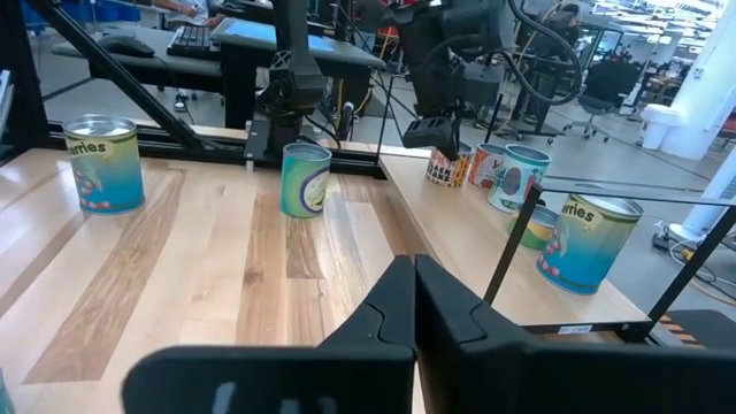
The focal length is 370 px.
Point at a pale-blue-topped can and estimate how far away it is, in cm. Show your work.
Pixel: (305, 168)
Endpoints: (298, 216), (308, 144)
Size in the image = √((308 − 298)² + (216 − 144)²) = 73 px
Real size ≈ 10.1 cm
Depth = focal length × real size ÷ size in the image = 370 × 10.1 ÷ 73 = 51.2 cm
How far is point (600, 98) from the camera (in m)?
4.67
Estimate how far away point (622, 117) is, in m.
5.01
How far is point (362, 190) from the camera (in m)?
0.63
